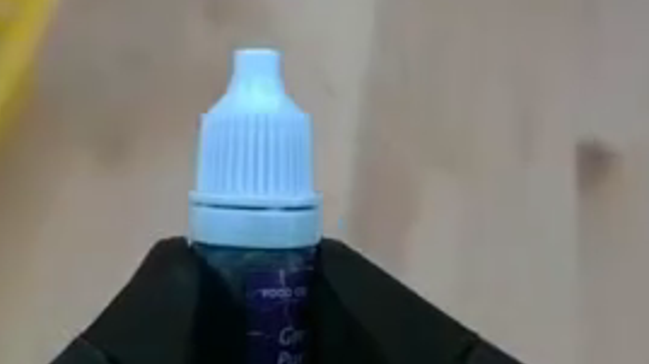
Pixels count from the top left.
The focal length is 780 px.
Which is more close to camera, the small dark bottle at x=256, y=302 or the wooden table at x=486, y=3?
I'd say the small dark bottle.
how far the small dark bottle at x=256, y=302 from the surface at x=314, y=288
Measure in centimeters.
Close to 0.7 cm.
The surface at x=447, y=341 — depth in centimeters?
Depth: 7.9 cm.
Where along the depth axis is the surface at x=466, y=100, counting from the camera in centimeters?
35.9 cm or so.
